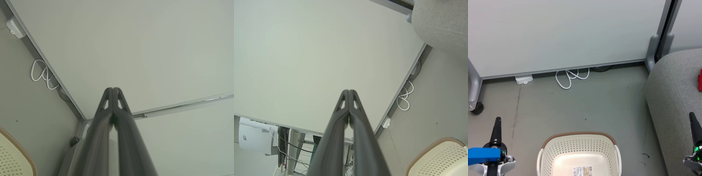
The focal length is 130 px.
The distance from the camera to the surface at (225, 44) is 0.630 metres.
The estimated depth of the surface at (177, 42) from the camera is 0.636 metres.
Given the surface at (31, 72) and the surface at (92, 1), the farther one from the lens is the surface at (31, 72).
